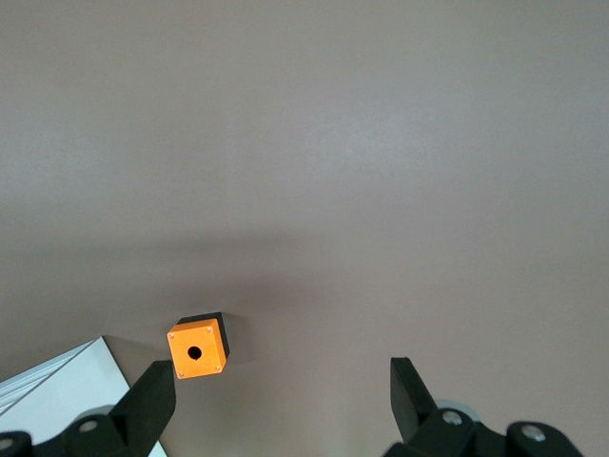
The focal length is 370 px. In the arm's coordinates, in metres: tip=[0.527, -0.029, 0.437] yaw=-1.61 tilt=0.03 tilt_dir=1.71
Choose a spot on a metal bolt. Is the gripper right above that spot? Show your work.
Metal bolt: pixel (531, 432)
Going straight down, the gripper lands at: (306, 233)
Error right in the picture ≈ 0.070 m
Error up in the picture ≈ 0.015 m, ignoring height (the point only appears below the landing spot because of the viewpoint)
Picture right, in the arm's axes = (cos(yaw), sin(yaw)) = (cos(-1.61), sin(-1.61)) = (-0.039, -0.999)
Picture up, in the arm's axes = (-sin(yaw), cos(yaw)) = (0.999, -0.039)
Move = error right × picture right + error up × picture up = 0.070 × (-0.039, -0.999) + 0.015 × (0.999, -0.039) = (0.012, -0.071) m
New position = tip + move = (0.527, -0.029) + (0.012, -0.071) = (0.539, -0.100) m
Length of the move = √(0.012² + (-0.071)²) = 0.072 m
Lined up (within 0.02 m)? 0.072 ≥ 0.02, so no
